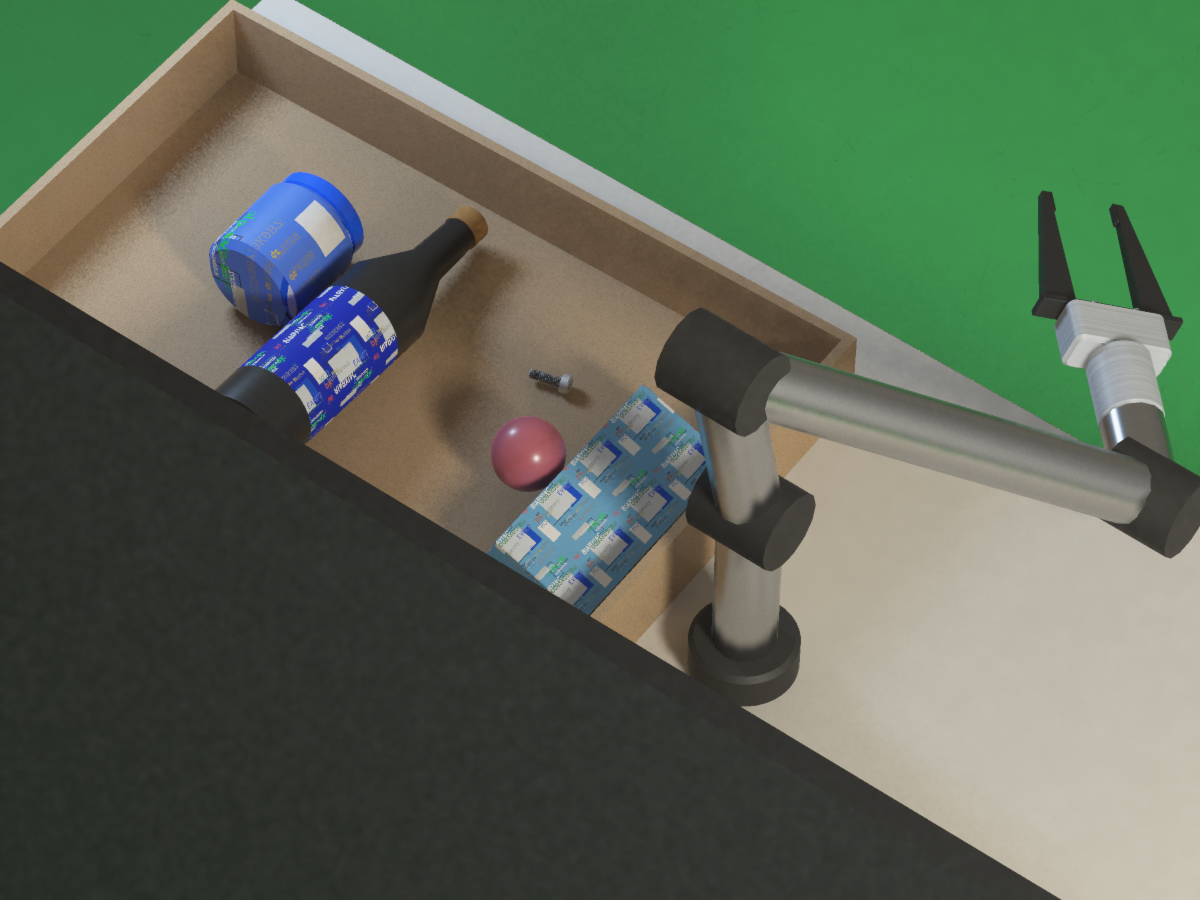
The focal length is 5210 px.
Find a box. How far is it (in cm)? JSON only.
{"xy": [607, 504], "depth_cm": 385.3}
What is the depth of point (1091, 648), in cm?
383.6
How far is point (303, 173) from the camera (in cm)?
401.8
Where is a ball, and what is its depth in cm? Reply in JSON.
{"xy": [527, 453], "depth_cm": 385.3}
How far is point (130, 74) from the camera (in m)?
5.146
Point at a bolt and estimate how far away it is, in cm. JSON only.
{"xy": [553, 380], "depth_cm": 397.7}
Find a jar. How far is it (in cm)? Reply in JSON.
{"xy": [286, 249], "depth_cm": 396.7}
